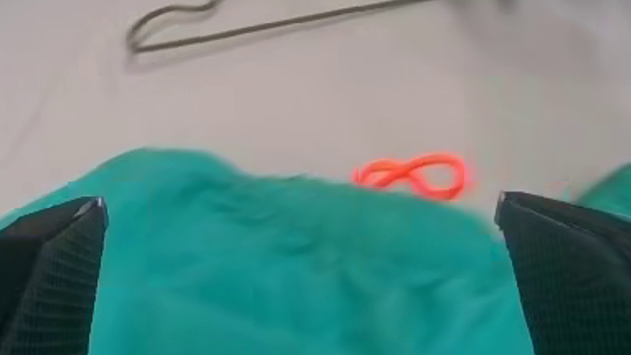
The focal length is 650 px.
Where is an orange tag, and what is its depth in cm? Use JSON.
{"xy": [410, 170], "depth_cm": 33.3}
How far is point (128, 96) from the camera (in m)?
0.392
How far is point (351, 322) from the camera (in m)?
0.218
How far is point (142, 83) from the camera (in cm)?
39.9
